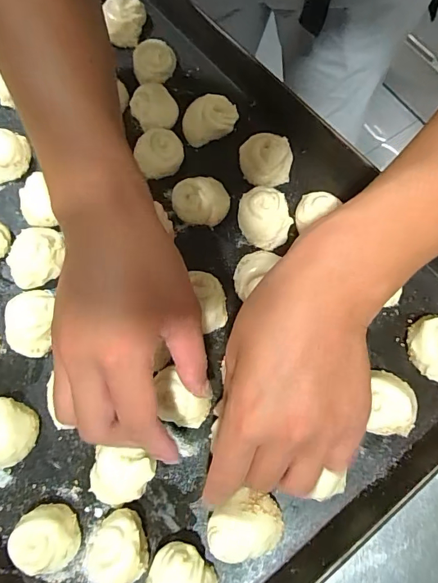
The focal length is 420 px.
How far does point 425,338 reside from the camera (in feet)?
0.982

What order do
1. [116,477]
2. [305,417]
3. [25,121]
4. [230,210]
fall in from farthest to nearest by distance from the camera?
1. [230,210]
2. [116,477]
3. [25,121]
4. [305,417]

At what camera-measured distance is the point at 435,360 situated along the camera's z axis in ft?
0.960

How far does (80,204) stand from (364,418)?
0.628 ft

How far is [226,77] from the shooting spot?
407mm

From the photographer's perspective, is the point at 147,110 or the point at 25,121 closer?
the point at 25,121

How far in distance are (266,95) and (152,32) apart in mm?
149

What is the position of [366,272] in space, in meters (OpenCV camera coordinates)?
(0.075, -0.010, 0.213)

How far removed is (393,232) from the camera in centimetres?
21.1

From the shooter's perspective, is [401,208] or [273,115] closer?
[401,208]

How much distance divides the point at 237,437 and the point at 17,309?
0.212 metres

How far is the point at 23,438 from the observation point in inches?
11.67

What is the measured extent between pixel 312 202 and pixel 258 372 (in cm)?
17.5

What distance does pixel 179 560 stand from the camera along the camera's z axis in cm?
25.7

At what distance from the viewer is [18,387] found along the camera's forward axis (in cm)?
32.5

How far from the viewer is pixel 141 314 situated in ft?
0.721

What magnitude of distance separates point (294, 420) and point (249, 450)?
0.028 metres

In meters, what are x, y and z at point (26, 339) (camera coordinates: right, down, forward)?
(-0.150, 0.037, 0.325)

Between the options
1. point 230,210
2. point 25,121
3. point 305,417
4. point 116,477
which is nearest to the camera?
point 305,417

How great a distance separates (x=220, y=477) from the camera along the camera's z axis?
0.220 m

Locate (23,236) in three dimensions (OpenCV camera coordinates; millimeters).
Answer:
(-162, -46, 347)

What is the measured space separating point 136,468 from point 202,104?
0.302 m
